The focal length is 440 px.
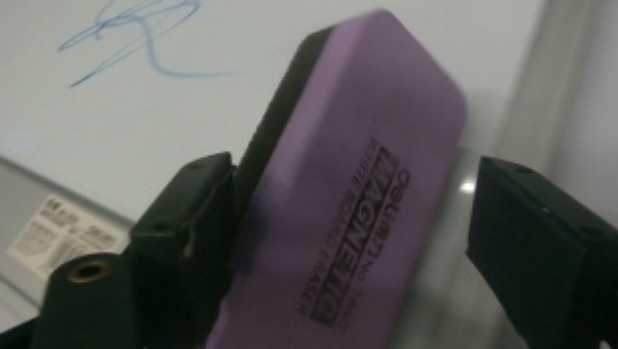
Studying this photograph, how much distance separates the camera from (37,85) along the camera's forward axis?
262 mm

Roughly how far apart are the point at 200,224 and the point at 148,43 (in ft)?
0.661

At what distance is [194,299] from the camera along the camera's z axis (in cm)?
7.0

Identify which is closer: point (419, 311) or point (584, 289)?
point (584, 289)

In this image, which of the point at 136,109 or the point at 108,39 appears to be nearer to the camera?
the point at 136,109

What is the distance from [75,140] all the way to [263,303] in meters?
0.187

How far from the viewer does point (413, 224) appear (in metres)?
0.116

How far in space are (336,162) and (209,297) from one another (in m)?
0.038

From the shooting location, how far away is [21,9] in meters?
0.316

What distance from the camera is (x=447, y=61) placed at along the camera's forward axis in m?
0.171

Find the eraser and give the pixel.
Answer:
[338,216]

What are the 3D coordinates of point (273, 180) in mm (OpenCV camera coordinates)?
(-7, 1, 89)

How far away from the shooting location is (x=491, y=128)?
0.153 m

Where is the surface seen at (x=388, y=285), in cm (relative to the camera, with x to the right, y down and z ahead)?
(2.0, 2.7, 10.9)

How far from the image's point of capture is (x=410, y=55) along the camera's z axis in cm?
11.0

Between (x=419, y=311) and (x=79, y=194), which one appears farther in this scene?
(x=79, y=194)

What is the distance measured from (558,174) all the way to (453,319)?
2.33 inches

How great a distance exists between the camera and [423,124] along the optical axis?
0.116 metres
